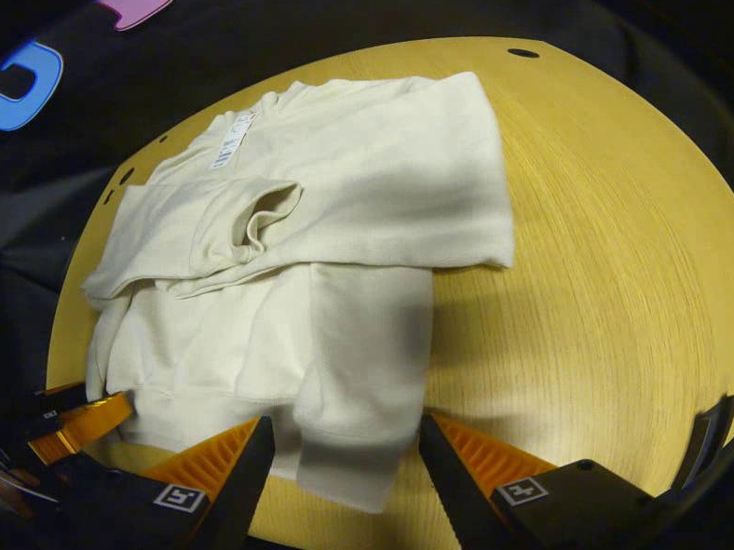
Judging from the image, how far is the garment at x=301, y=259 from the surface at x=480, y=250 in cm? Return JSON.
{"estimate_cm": 10.7}
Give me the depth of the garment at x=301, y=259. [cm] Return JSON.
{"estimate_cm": 18.3}
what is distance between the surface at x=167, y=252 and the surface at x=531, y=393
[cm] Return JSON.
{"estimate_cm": 28.9}
